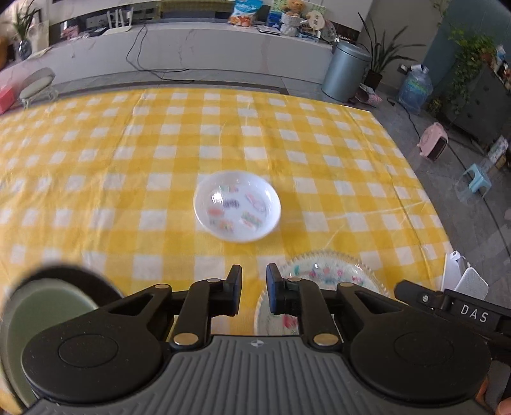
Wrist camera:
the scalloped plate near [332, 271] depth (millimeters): 234
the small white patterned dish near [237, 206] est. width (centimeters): 9.6
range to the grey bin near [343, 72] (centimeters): 126.1
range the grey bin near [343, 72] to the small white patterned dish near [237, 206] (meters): 1.455
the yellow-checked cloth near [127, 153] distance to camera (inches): 11.6
